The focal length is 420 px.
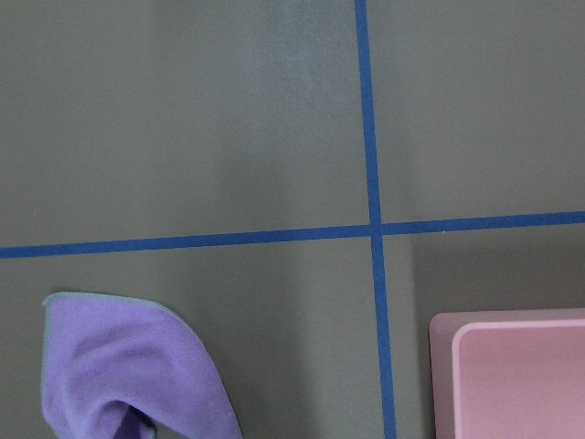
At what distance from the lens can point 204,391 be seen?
1.145ft

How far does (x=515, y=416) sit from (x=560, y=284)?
0.371 feet

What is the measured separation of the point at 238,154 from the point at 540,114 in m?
0.264

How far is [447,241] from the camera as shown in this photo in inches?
14.14

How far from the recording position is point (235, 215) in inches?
14.78

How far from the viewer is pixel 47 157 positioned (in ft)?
1.291

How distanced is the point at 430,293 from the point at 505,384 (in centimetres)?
9.2

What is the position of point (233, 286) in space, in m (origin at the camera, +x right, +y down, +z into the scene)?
(-0.053, 0.060, 0.372)

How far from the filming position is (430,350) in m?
0.353

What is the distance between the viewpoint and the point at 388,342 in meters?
0.357

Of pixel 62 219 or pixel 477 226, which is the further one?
pixel 62 219

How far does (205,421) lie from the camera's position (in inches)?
13.55

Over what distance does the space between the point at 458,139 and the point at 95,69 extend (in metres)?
0.337

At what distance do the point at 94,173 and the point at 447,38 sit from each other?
1.114ft

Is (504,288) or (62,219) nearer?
(504,288)

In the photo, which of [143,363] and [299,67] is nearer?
[143,363]

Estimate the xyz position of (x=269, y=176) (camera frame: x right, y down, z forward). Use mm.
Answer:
(-22, -37, 376)

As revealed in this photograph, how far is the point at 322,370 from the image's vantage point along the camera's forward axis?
0.360 m

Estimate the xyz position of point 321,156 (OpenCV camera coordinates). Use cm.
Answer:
(2.4, -5.4, 37.3)

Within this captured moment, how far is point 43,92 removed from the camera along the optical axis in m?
0.399

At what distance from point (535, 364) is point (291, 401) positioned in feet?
0.664
